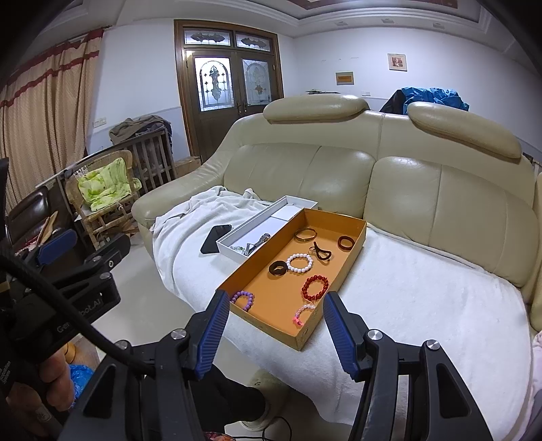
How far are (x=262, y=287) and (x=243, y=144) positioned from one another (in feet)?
2.976

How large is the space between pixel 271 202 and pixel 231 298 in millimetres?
494

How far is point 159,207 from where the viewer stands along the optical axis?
0.854 meters

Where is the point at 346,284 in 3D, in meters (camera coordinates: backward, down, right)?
(-0.434, 0.100, 0.160)

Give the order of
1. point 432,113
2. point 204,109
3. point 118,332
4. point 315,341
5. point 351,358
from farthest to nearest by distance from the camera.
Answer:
1. point 204,109
2. point 118,332
3. point 432,113
4. point 315,341
5. point 351,358

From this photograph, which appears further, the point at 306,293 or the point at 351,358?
the point at 306,293

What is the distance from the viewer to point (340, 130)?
30.03 inches

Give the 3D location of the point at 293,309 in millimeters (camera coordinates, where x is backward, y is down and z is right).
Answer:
(-407, 144, 39)

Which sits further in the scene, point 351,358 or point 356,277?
point 356,277

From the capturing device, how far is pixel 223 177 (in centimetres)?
105.6

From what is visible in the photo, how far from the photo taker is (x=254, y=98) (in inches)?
125.66

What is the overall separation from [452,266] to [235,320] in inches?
23.34

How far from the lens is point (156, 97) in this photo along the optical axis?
1.949 m

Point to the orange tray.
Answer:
(352, 244)

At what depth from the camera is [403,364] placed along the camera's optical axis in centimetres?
6.8

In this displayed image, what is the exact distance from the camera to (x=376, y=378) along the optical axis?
2.32 inches

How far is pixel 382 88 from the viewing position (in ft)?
8.812

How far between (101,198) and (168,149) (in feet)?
2.986
